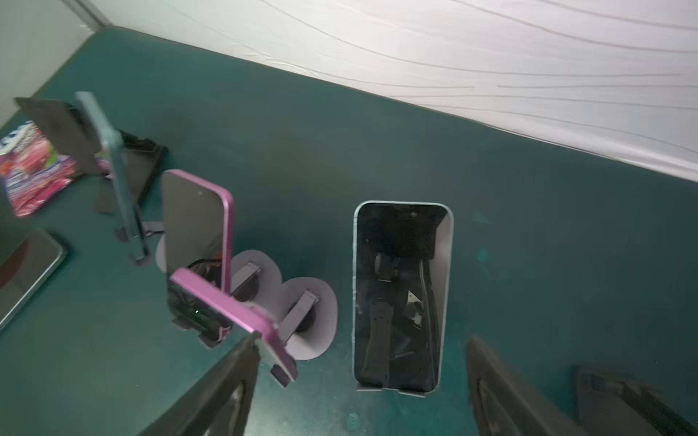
- Set the gripper width for the black-screened pale-edged phone at (400, 294): how wide is it, in inches? A rough figure will do. Answer in JSON.
- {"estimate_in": 3}
- What's the physical length of the black-screened pale-edged phone at (400, 294), in inches? A rough figure will do. Answer in JSON.
- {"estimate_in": 6}
